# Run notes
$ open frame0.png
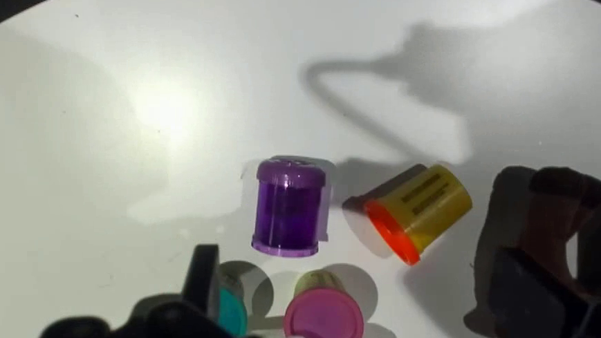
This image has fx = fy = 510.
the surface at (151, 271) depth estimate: 0.374 metres
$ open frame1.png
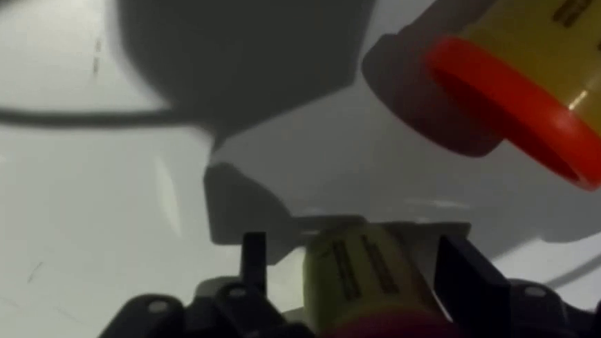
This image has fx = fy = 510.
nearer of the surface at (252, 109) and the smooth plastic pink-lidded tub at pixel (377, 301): the smooth plastic pink-lidded tub at pixel (377, 301)
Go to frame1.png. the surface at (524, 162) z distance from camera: 0.170 metres
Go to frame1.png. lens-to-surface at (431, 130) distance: 0.161 metres
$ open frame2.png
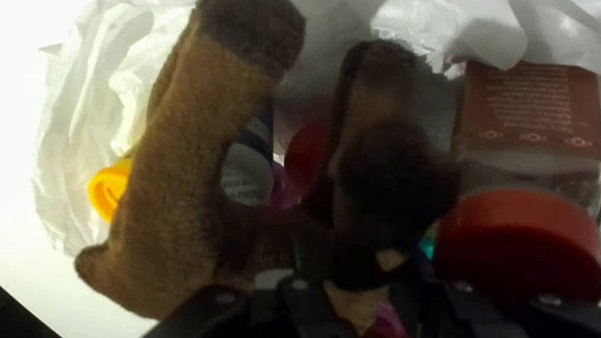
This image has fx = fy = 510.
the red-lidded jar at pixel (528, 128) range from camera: 0.161 metres
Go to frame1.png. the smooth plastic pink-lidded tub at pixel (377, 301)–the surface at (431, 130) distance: 0.059 metres
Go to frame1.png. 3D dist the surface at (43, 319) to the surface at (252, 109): 0.116 metres
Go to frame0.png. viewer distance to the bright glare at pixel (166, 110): 0.358 metres
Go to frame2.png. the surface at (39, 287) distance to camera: 0.554 metres
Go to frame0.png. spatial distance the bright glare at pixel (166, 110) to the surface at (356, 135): 0.136 metres
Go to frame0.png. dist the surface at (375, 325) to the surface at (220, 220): 0.141 metres
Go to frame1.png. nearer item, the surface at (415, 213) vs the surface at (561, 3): the surface at (561, 3)
